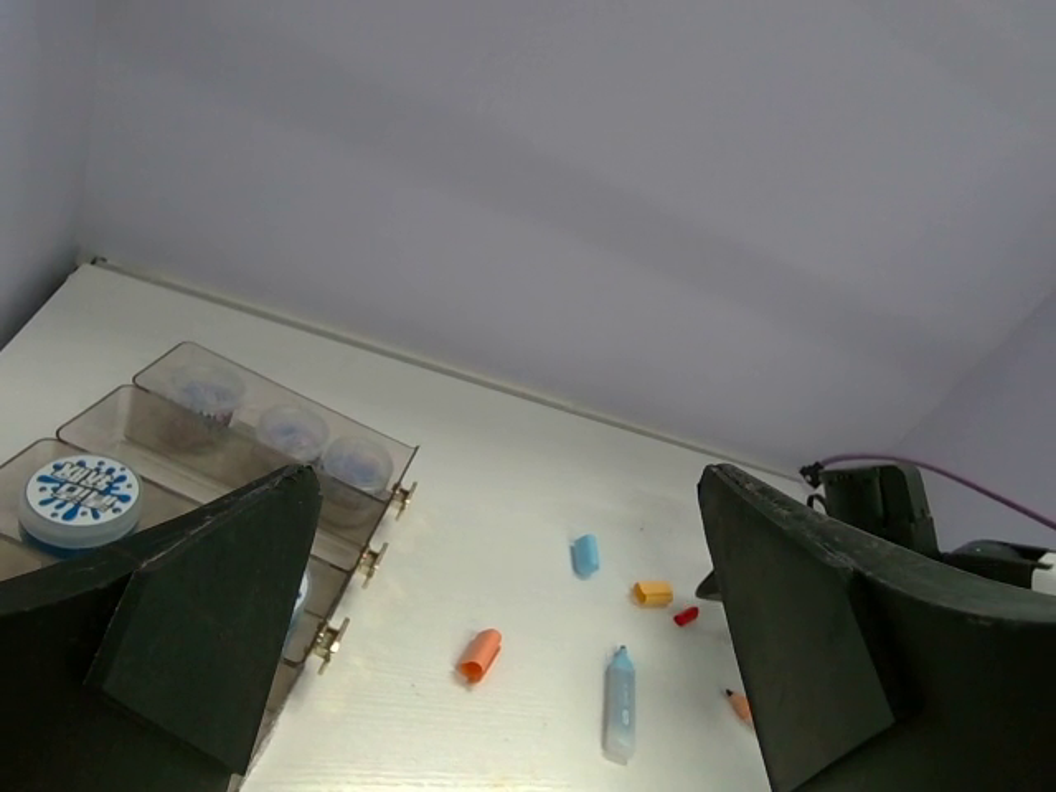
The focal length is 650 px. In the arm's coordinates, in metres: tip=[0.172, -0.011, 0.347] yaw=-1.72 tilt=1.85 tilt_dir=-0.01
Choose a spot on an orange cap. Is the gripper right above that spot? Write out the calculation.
Orange cap: pixel (482, 652)
Where the gripper would land: below the image
Error right in the image ≈ 0.114 m
Error up in the image ≈ 0.201 m
Image right, in the arm's axes = (cos(yaw), sin(yaw)) = (cos(-1.72), sin(-1.72)) = (-0.149, -0.989)
Image up, in the arm's axes = (-sin(yaw), cos(yaw)) = (0.989, -0.149)
Move = error right × image right + error up × image up = 0.114 × (-0.149, -0.989) + 0.201 × (0.989, -0.149) = (0.182, -0.143) m
Goal = tip + move = (0.172, -0.011) + (0.182, -0.143) = (0.354, -0.154) m
Distance to move = √(0.182² + (-0.143)²) = 0.231 m
Lined up (within 0.02 m)? 0.231 ≥ 0.02, so no
